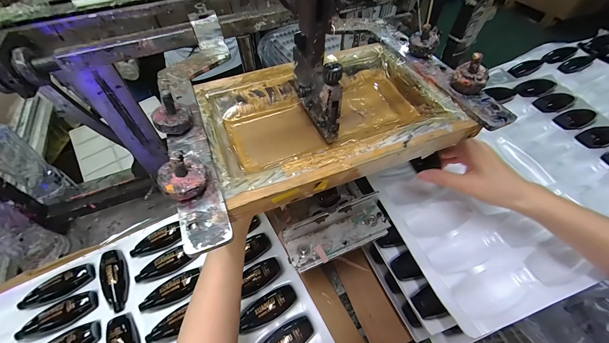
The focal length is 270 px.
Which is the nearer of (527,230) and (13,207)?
(527,230)

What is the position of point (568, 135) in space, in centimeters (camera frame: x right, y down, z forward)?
(50.0, -6.8, 50.2)

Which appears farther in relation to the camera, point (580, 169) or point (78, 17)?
point (580, 169)

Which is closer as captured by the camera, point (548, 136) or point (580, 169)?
point (580, 169)

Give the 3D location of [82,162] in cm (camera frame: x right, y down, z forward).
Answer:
(-67.8, -2.8, 81.1)

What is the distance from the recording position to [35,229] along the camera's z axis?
0.458 meters

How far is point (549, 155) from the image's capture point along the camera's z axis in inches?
18.54

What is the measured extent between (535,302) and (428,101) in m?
0.263

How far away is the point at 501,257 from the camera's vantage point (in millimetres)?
347

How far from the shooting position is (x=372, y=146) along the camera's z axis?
0.229 meters

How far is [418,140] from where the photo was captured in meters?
0.232

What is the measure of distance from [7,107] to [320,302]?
3.696ft

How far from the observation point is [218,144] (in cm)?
23.7

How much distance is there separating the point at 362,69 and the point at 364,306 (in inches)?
14.27

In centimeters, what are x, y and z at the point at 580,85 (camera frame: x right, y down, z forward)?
(77.9, -24.3, 74.9)

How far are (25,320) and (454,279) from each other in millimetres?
632

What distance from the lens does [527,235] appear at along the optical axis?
367 millimetres

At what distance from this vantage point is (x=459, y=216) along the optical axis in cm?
38.3

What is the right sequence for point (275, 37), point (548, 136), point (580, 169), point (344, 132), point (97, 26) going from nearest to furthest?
point (344, 132)
point (97, 26)
point (580, 169)
point (548, 136)
point (275, 37)

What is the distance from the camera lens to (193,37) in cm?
31.4

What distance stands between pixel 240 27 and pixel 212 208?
9.73 inches

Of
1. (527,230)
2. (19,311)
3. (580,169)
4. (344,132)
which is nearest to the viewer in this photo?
(344,132)

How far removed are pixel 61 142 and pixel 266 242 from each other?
1.071 metres
